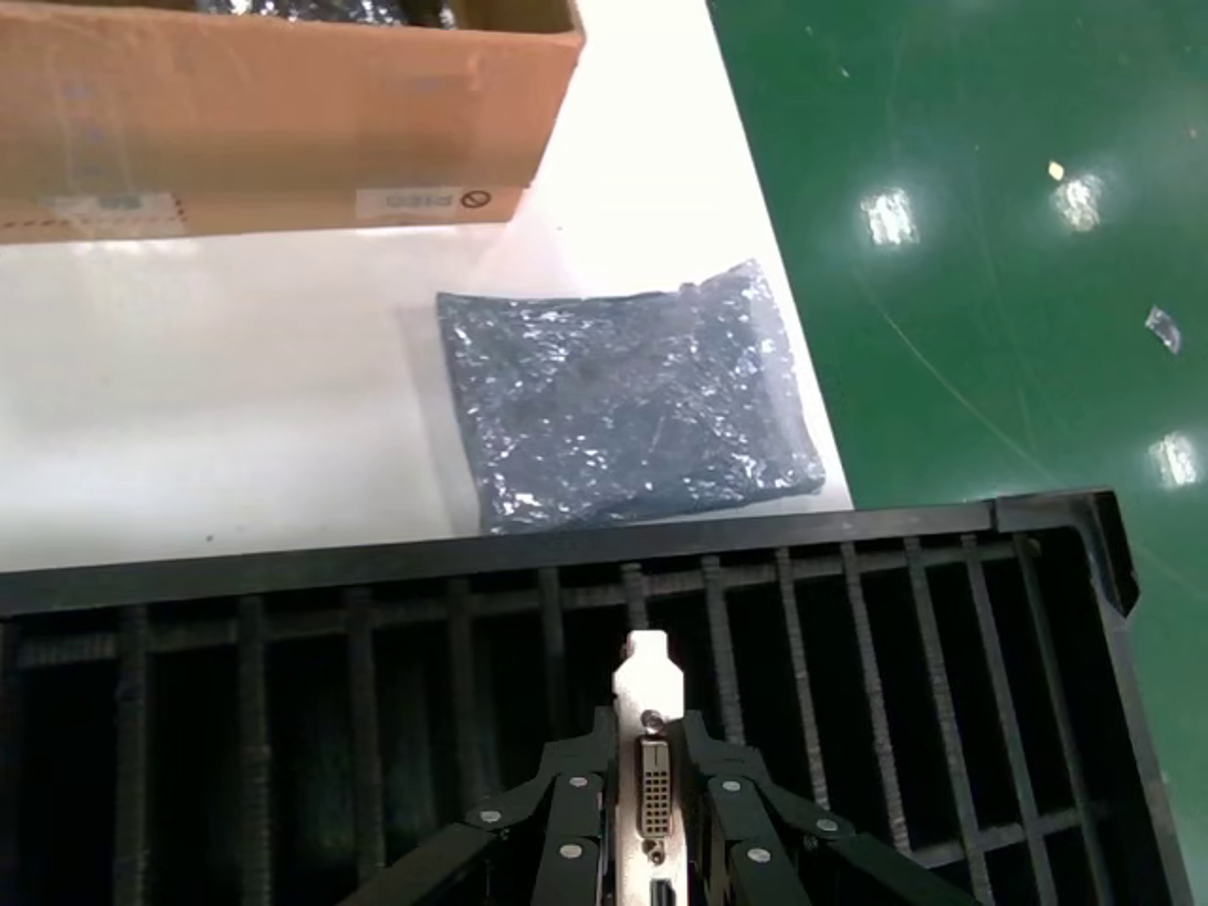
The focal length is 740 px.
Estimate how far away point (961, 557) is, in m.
0.393
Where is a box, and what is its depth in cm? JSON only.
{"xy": [161, 121], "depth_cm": 33.1}
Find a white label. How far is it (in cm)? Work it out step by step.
Pixel: (435, 202)
Edges: (355, 202), (459, 202)
Size in the image = 459 − 355 = 104 px
Actual size ≈ 6.2 cm
Depth = focal length × actual size ÷ size in the image = 740 × 6.2 ÷ 104 = 44.1 cm
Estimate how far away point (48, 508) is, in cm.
37.2
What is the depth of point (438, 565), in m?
0.298
